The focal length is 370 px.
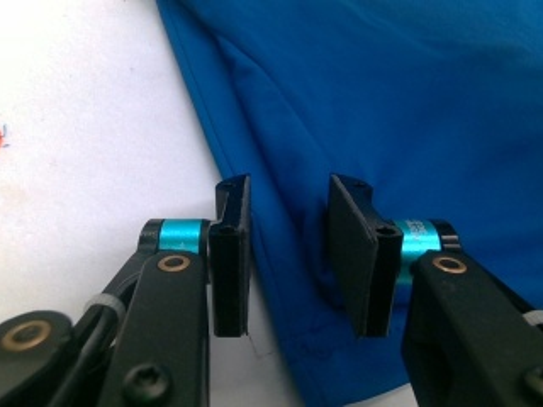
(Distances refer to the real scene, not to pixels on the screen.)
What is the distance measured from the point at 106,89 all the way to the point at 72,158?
34 mm

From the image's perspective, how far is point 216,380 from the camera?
0.321ft

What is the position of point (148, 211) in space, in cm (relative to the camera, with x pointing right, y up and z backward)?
(-3.8, -0.2, -11.2)

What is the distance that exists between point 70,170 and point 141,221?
30 millimetres

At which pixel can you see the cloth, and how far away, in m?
[408,128], 0.148 m

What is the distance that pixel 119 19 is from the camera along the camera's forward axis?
6.23 inches

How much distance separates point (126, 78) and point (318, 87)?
0.251ft

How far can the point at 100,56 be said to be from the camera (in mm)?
144

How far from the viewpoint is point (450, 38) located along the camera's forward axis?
187 millimetres

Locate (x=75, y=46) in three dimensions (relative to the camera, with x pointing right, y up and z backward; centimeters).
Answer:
(-7.9, 6.3, -14.5)

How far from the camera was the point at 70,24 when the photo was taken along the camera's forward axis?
0.151 m

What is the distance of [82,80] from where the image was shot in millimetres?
136

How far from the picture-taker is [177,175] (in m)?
0.121

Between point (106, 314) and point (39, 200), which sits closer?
point (106, 314)

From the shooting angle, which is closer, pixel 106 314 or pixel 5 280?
pixel 106 314

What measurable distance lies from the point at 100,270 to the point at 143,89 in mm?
74

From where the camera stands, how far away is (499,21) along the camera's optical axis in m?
0.205

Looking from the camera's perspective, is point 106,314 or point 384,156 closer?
point 106,314
